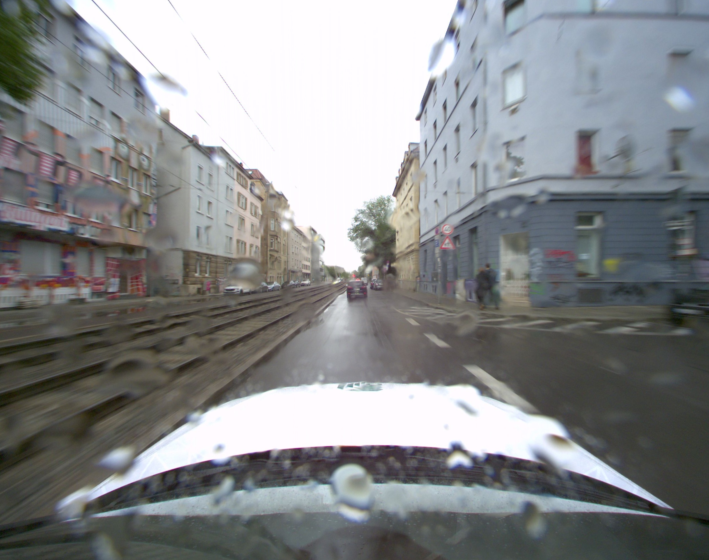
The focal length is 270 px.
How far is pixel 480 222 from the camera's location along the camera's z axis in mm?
13299

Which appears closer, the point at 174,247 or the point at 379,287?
the point at 174,247

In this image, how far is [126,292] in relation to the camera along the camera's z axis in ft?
76.3

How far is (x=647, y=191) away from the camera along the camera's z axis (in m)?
10.8

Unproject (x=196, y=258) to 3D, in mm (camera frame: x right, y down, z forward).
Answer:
(-16368, -2214, 28281)

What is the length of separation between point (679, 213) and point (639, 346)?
10.1m

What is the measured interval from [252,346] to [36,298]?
17981 millimetres

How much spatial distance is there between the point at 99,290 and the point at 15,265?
16.7 ft

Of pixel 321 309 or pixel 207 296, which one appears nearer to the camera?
pixel 321 309

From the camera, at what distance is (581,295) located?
1096 cm

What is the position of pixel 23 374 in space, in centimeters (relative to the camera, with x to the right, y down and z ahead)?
(-549, 155, 454)

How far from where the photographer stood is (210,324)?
943 cm

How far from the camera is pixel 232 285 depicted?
29.2 metres

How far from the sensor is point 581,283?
11.0 m

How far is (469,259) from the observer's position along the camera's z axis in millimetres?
14776

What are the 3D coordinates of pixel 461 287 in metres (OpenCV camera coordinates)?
(5.96, 0.41, 15.12)

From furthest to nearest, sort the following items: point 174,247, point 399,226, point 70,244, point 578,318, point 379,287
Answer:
1. point 399,226
2. point 379,287
3. point 174,247
4. point 70,244
5. point 578,318

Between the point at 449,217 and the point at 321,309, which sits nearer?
the point at 321,309

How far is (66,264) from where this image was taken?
57.9 feet

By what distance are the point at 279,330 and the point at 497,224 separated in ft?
34.1

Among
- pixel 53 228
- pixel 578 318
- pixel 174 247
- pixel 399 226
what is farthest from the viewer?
pixel 399 226

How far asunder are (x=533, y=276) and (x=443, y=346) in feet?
25.0

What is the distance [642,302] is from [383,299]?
13.4 meters
